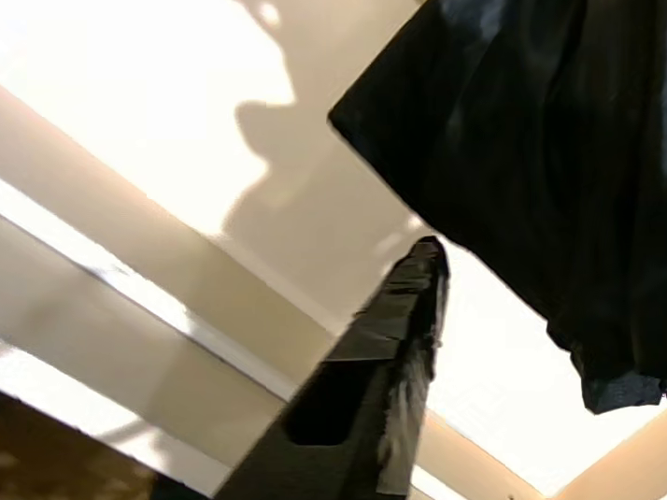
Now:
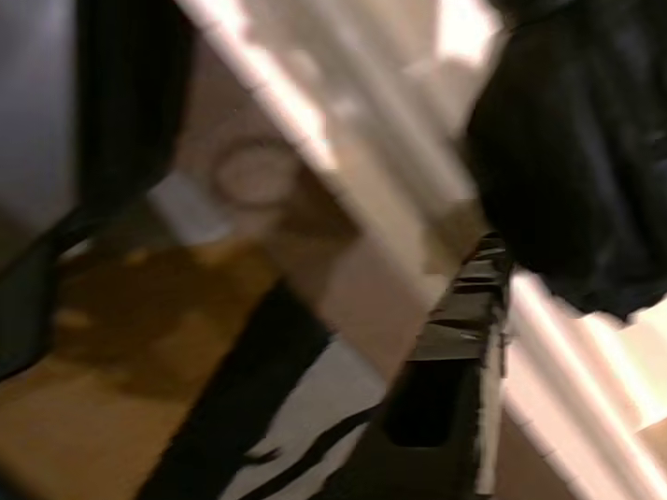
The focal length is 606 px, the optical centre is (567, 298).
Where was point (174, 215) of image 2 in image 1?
hidden
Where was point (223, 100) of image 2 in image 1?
hidden
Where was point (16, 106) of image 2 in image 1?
out of view
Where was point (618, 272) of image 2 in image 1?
moved
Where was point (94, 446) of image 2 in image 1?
out of view
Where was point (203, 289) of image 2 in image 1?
hidden
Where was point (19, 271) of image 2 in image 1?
out of view
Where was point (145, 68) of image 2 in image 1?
out of view
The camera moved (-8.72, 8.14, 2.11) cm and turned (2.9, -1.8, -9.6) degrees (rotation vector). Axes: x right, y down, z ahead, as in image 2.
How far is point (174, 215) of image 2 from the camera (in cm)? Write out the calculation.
Match in image 1: hidden, so can't triangulate
Depth by eye ≈ 60.3 cm
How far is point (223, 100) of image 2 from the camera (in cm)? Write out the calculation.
Match in image 1: hidden, so can't triangulate
Depth by eye ≈ 57.0 cm
